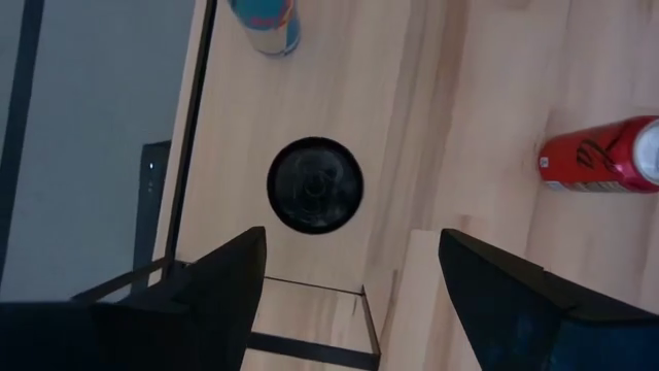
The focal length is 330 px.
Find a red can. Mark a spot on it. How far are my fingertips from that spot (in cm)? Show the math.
Where the fingertips would meet: at (362, 247), depth ~ 11.0 cm
Red can: at (600, 159), depth ~ 28.7 cm
Ahead = object depth - fingertip depth = 28.7 - 11.0 = 17.7 cm
Right of the fingertips ~ 22.4 cm
Down from the fingertips ~ -4.5 cm
Total distance = sqrt(ahead**2 + right**2 + down**2) = sqrt(17.7**2 + 22.4**2 + (-4.5)**2) = 28.9 cm
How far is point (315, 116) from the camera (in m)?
0.340
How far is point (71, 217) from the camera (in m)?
1.235
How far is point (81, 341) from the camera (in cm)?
3.5
